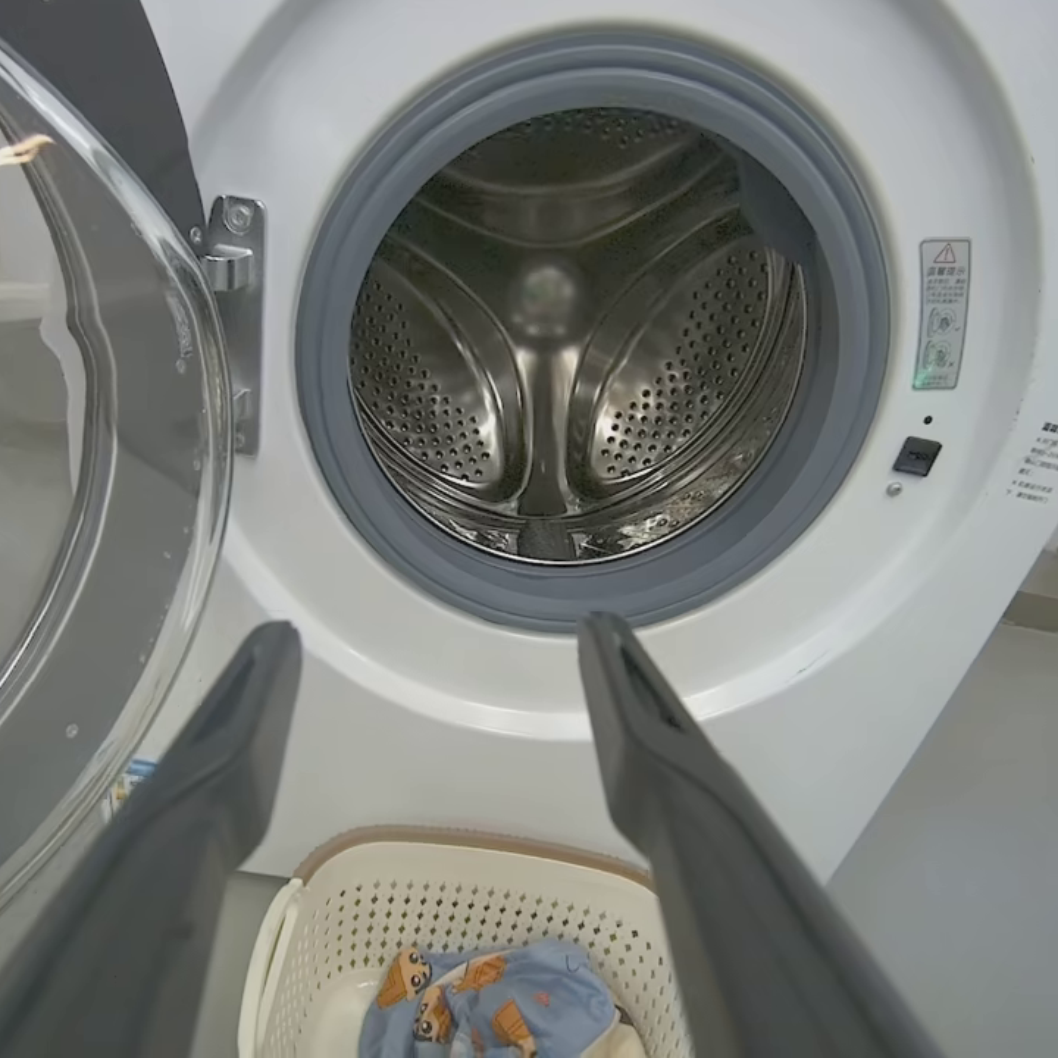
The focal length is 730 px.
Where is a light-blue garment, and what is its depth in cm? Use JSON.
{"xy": [495, 1001], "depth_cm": 42.8}
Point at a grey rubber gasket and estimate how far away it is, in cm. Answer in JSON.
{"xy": [639, 71], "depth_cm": 30.4}
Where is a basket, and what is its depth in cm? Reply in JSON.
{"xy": [450, 898], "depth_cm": 48.0}
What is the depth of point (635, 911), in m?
0.462
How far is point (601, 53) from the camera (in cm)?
30.1
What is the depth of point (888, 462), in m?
0.379
